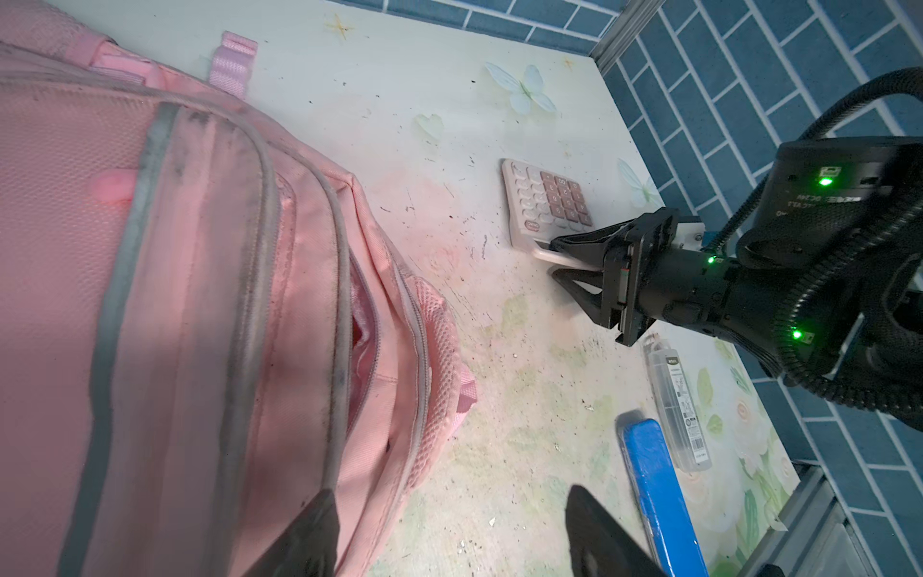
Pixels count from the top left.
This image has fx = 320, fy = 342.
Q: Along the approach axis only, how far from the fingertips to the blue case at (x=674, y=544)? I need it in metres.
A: 0.124m in the pointing direction.
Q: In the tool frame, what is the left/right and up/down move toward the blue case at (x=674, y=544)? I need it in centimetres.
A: Move the gripper 22.4cm to the right and 23.9cm down.
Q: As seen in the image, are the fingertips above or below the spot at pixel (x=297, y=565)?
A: The fingertips appear above the spot at pixel (x=297, y=565) in the image.
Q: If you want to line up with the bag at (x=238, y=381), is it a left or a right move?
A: Left!
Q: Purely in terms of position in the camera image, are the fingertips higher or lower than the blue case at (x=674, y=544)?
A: The fingertips are higher in the camera image.
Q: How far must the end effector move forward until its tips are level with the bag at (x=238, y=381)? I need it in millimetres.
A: Something like 44mm.
